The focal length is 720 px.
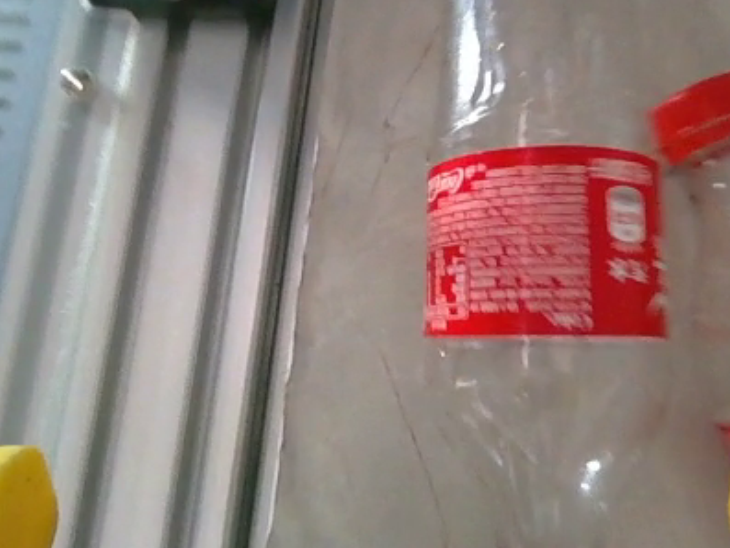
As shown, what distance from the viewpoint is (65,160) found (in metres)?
0.247

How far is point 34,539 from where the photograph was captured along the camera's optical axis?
0.093m

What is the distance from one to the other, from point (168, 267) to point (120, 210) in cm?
2.7

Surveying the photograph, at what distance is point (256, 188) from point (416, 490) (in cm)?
10.6

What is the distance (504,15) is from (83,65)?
0.151 metres

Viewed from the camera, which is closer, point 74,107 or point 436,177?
point 436,177

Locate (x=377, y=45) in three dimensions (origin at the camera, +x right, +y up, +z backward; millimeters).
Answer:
(4, 78, -242)

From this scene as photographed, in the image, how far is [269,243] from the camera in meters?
0.234

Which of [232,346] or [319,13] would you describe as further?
[319,13]

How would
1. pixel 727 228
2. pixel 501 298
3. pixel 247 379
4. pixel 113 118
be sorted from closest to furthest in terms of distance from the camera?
1. pixel 501 298
2. pixel 727 228
3. pixel 247 379
4. pixel 113 118

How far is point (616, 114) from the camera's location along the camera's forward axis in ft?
0.618

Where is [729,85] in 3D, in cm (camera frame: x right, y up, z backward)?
(9.5, 4.9, -18.1)

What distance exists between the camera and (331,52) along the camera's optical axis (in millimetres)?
244

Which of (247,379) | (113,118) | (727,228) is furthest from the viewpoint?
(113,118)

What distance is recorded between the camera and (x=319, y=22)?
0.248 m

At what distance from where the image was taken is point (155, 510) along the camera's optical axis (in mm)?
222

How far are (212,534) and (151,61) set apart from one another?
0.157 m

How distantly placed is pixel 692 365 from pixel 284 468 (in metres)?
0.123

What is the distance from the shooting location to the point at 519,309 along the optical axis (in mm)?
167

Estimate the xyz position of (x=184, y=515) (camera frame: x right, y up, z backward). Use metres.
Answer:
(-0.053, -0.071, -0.221)

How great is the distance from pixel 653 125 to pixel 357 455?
0.127 metres

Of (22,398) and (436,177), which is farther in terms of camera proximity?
(22,398)

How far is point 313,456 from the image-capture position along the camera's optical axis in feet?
0.730
